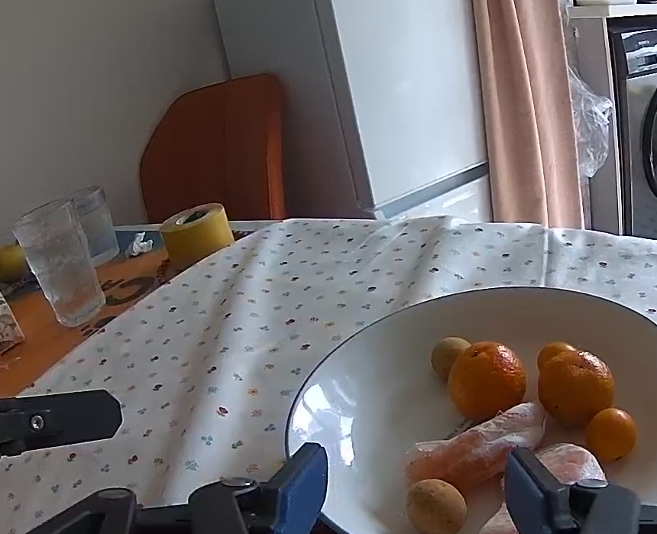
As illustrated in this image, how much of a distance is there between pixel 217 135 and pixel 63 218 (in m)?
0.790

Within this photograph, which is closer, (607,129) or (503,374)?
(503,374)

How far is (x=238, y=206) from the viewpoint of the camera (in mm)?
1235

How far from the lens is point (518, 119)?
1.206 metres

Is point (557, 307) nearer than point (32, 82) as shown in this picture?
Yes

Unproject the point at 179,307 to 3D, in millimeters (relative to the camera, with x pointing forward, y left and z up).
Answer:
(533, 143, -36)

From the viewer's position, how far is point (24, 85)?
119.7 centimetres

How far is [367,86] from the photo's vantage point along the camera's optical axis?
3.482 ft

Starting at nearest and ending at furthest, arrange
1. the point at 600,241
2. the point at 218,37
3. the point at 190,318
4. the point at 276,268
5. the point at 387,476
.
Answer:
the point at 387,476
the point at 600,241
the point at 190,318
the point at 276,268
the point at 218,37

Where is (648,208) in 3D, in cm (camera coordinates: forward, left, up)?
(162.3, -101.6, 21.0)

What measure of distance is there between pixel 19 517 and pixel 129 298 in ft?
1.067

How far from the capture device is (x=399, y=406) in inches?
12.54

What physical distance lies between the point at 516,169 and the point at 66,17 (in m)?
1.160

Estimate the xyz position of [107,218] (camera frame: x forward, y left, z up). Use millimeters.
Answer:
(758, 312, 71)

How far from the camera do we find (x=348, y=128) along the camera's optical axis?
3.560ft

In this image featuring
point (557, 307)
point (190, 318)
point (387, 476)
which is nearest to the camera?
point (387, 476)

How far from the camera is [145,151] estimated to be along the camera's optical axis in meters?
1.402

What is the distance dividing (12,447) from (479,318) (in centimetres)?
27.2

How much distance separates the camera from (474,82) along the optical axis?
46.87 inches

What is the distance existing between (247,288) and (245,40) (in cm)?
98.6

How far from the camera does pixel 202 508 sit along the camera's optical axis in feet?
0.278

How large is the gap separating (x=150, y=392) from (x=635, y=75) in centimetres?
159.7

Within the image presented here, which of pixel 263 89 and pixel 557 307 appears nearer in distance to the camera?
pixel 557 307
